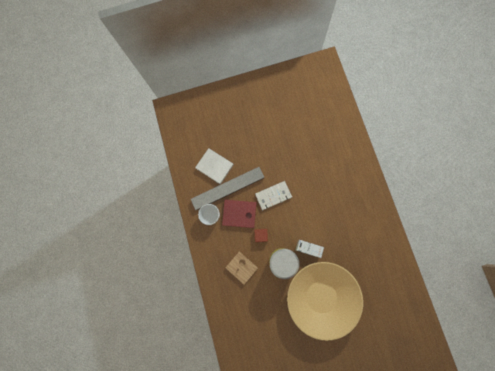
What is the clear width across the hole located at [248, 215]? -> 1.9 centimeters
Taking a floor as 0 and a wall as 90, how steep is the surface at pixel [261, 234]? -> 0 deg
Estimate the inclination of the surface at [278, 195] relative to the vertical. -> 90 deg
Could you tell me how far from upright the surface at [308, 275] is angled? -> 47 deg
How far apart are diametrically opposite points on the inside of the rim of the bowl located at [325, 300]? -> 18.9 centimeters
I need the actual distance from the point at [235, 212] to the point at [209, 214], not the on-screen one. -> 7.9 centimeters
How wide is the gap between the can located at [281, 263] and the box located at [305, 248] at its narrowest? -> 1.3 centimeters
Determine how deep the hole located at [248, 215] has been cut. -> 1.1 centimeters
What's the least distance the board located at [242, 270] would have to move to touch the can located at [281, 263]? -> 3.4 centimeters
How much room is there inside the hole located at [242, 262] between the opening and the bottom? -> 1.0 centimeters
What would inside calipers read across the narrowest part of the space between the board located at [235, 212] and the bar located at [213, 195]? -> 0.9 centimeters
